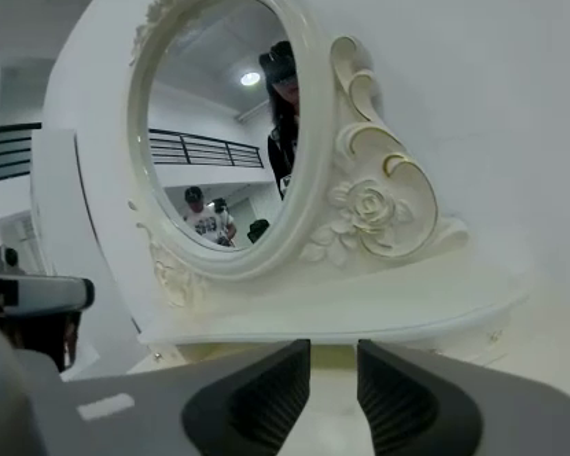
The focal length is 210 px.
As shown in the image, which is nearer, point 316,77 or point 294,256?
point 316,77

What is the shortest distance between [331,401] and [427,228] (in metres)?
0.248

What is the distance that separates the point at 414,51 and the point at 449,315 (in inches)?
12.19

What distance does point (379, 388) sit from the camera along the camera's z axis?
7.1 cm

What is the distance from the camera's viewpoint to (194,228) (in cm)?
47.3

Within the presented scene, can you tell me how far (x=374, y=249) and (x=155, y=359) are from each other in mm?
568

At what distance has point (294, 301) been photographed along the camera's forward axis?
341 mm

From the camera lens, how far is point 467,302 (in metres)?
0.127

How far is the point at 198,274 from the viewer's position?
435 millimetres

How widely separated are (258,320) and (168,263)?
1.024 ft

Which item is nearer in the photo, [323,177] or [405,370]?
[405,370]

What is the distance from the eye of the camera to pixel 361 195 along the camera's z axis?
0.818 ft

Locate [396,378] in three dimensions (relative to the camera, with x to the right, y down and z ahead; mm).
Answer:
(40, 59, 61)

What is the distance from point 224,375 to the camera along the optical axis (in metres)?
0.067

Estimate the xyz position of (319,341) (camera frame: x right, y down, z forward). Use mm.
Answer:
(32, 117, 195)

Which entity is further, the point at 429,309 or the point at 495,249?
the point at 495,249

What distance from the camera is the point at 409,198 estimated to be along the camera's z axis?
226 millimetres
